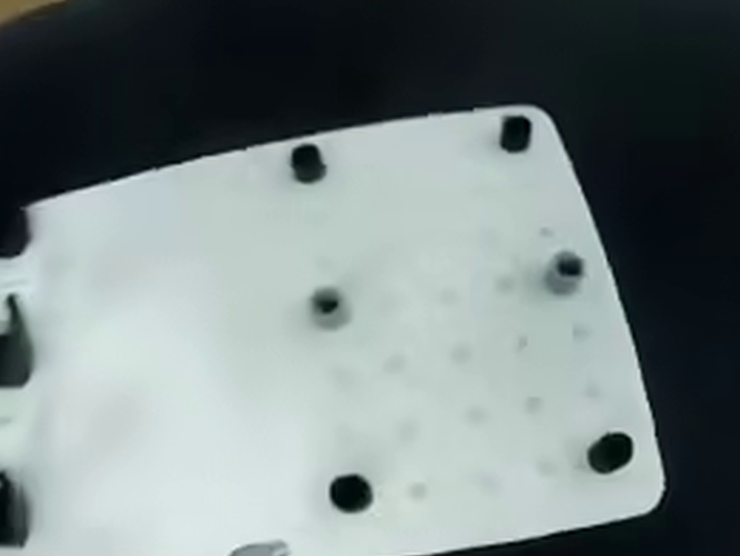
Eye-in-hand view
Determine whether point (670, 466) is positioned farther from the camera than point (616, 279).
No

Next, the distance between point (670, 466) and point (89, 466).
About 19.6 cm apart.

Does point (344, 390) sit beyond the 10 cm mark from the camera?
Yes

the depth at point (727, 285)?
The camera is 20.2 cm from point (727, 285).

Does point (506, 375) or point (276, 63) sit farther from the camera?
Probably point (276, 63).

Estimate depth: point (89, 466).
Close to 18.0 cm.

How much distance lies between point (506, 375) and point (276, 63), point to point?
Straight line: 17.5 cm.

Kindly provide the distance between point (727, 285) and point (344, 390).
Roughly 15.1 cm in a straight line.

